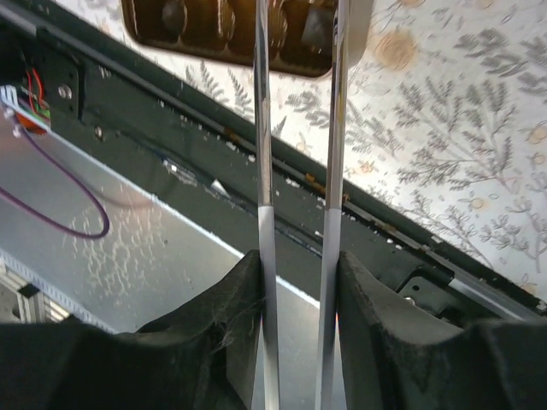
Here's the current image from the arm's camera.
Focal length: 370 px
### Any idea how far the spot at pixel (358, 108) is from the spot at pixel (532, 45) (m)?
roughly 0.126 metres

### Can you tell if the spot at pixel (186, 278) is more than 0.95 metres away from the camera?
nope

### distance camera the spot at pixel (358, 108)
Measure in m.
roughly 0.303 metres

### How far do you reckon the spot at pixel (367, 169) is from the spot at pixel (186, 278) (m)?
roughly 0.304 metres

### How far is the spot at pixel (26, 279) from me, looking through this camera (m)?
roughly 0.746 metres

